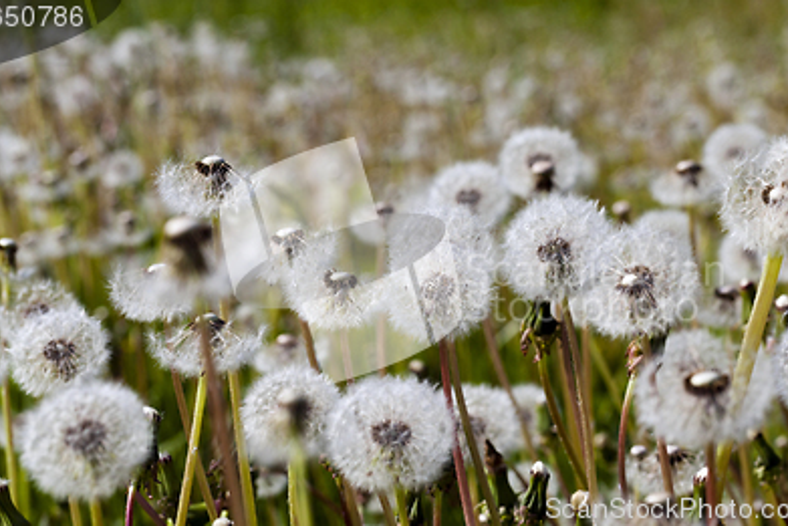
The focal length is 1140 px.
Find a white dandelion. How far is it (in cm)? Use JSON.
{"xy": [639, 285], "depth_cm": 41.5}
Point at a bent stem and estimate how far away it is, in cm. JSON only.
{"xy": [750, 349], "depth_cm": 37.3}
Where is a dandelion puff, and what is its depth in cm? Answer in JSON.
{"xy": [700, 391], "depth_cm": 35.2}
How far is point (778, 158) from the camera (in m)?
0.41
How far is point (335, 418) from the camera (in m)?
0.38
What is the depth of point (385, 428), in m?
0.39
